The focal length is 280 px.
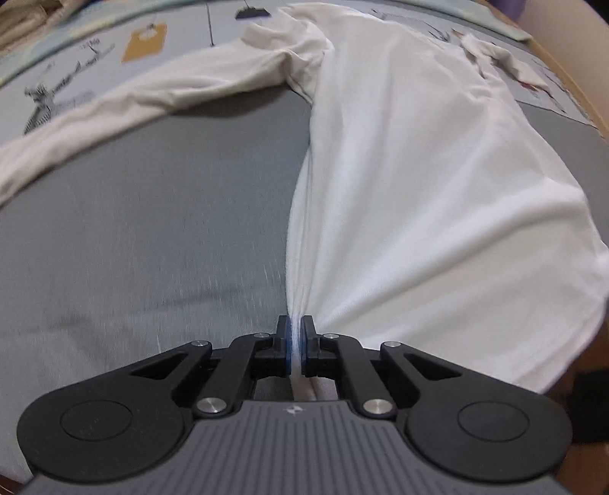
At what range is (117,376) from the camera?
6.2cm

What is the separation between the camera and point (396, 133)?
219mm

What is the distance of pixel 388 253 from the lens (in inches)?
7.28

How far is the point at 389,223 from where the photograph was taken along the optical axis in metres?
0.193

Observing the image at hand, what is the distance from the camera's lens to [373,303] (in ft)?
0.566

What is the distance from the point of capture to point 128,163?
21.0 centimetres

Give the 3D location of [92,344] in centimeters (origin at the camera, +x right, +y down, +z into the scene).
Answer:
(-14.5, 6.3, 15.5)

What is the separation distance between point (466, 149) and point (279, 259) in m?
0.204

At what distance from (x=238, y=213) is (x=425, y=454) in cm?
18.7

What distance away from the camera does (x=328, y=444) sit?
0.157 ft

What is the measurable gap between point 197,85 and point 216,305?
0.734ft

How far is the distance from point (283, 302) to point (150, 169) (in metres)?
0.156

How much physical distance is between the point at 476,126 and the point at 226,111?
0.259 metres

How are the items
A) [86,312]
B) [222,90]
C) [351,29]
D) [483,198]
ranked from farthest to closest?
1. [351,29]
2. [222,90]
3. [483,198]
4. [86,312]

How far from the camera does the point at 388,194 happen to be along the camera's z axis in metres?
0.200

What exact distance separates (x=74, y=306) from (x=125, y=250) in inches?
2.42

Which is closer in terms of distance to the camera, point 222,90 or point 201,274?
point 201,274

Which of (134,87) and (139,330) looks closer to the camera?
(139,330)

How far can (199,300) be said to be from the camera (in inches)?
6.98

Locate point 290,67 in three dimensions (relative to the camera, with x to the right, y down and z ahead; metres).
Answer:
(-0.008, -0.196, 0.250)

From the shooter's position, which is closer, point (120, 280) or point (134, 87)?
point (120, 280)

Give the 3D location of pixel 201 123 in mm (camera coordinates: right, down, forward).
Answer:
(-89, -121, 231)

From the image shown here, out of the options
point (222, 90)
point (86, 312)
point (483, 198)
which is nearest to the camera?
point (86, 312)
